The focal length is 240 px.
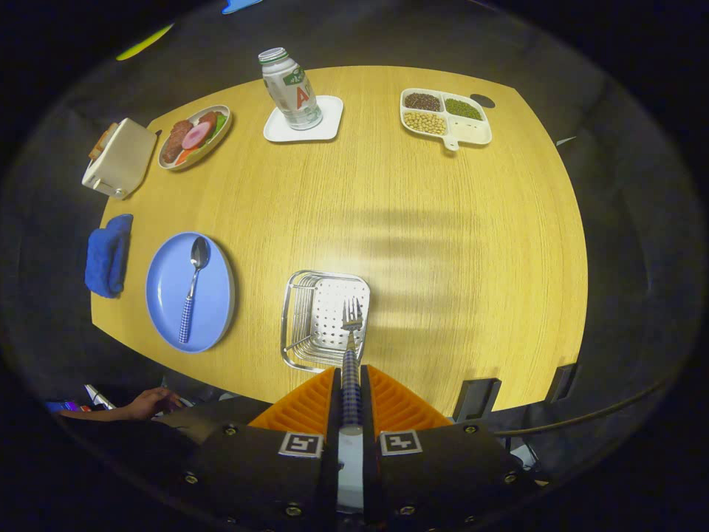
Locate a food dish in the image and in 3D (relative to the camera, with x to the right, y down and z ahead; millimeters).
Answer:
[194, 136], at (-345, -330, 365)

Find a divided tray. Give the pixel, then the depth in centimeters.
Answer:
[446,119], 31.3 centimeters

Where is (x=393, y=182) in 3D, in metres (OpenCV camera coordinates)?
(0.055, -0.134, 0.320)

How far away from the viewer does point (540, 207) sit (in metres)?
0.286

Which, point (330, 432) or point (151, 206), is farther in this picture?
point (151, 206)

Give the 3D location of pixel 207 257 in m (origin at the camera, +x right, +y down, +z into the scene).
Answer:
(-0.227, -0.017, 0.326)

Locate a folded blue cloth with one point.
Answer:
(108,254)

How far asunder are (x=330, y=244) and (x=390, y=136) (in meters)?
0.226

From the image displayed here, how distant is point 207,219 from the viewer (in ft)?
1.147

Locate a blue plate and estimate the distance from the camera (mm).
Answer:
(168, 292), 329 mm

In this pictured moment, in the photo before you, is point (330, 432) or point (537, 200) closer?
point (330, 432)

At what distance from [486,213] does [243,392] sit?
0.472 m

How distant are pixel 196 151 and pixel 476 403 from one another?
0.673m

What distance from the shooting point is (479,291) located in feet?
0.922

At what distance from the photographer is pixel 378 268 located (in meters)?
0.303

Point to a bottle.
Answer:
[290, 88]

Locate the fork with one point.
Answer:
[352,347]

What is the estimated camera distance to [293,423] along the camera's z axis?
0.241 ft

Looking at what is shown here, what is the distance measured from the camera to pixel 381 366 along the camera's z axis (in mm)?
281

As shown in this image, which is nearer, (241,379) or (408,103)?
(241,379)

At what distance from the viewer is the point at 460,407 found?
0.244 metres

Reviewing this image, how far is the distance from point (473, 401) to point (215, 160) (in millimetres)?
625

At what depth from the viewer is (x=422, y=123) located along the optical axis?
314 mm
